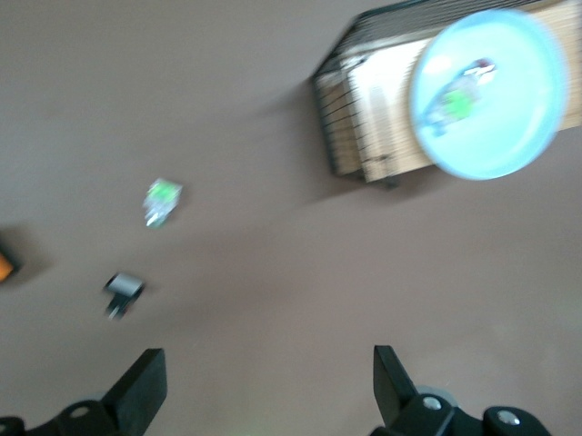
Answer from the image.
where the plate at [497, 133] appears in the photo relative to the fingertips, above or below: above
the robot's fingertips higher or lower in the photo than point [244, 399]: higher
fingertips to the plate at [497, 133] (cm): 40.0
